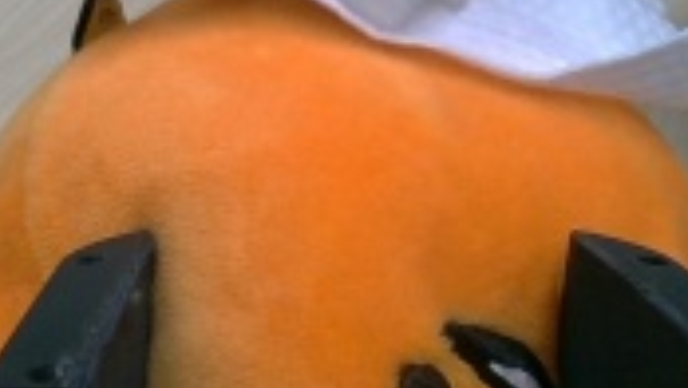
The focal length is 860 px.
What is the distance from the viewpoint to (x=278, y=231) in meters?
0.091

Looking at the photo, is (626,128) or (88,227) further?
(626,128)

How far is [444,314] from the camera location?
0.092 metres

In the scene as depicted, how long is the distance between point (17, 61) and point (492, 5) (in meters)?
0.223

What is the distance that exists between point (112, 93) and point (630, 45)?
0.223 ft

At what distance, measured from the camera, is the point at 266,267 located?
8.9cm

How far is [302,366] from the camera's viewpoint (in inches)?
3.37

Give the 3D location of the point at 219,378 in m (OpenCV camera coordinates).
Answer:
(-0.013, 0.018, 0.085)

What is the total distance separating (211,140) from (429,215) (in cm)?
2.5

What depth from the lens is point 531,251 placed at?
0.327 feet

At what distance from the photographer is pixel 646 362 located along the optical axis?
8.0 centimetres

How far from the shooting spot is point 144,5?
123 millimetres

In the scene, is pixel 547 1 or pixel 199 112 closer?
pixel 199 112

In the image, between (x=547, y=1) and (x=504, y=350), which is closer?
(x=504, y=350)

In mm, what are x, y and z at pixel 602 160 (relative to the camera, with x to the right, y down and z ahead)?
(32, -4, 109)

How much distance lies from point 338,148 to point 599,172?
0.110 feet

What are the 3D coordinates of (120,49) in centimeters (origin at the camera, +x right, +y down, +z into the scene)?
(-2.9, -1.8, 10.9)

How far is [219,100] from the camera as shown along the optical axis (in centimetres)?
9.8

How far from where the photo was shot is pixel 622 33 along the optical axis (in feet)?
0.393
